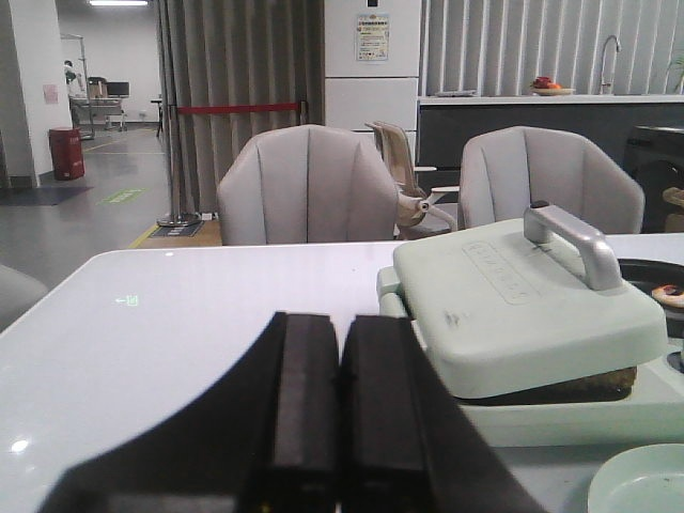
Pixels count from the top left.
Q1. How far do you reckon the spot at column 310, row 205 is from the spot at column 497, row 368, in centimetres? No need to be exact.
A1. 118

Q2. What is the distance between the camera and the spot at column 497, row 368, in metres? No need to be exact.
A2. 0.36

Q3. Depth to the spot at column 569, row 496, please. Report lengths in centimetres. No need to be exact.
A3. 36

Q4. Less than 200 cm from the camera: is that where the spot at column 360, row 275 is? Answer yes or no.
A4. yes

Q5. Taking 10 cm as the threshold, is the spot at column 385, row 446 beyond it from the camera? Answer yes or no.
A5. no

